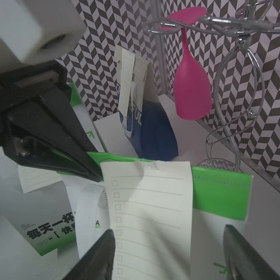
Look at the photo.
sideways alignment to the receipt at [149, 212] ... 1 centimetre left.
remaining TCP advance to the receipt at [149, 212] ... 2 centimetres.
